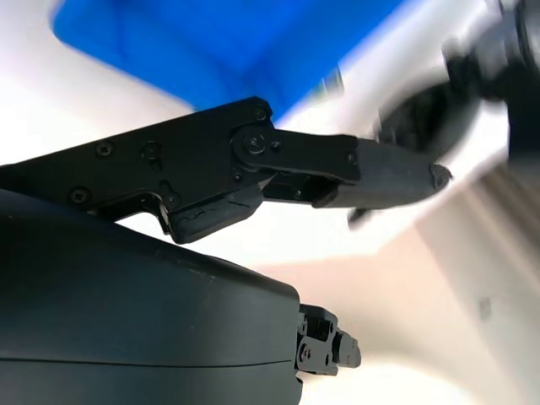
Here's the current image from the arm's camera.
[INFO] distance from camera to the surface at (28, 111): 10 in
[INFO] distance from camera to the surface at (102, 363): 2 in
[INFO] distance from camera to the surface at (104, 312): 2 in
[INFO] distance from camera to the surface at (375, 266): 29 in
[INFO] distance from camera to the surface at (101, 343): 2 in
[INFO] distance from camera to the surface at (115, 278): 2 in
